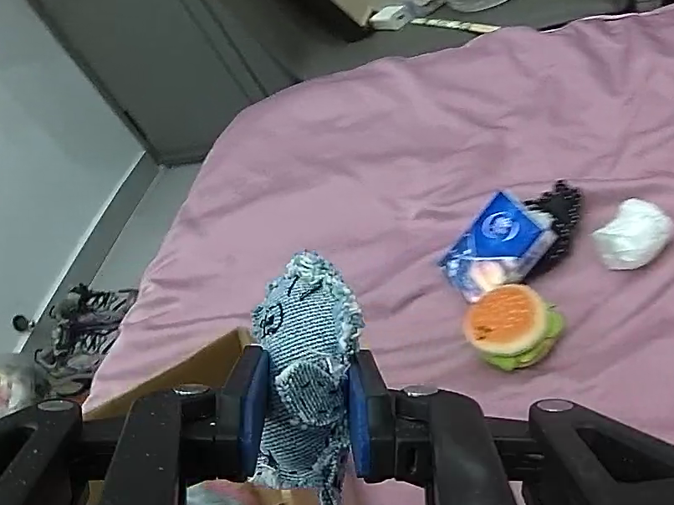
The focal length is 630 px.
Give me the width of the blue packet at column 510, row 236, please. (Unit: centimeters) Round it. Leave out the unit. 8
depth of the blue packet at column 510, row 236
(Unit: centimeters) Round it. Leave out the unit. 40
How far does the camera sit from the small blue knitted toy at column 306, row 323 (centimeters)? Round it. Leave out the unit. 14
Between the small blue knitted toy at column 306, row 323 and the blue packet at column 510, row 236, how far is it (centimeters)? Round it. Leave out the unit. 29
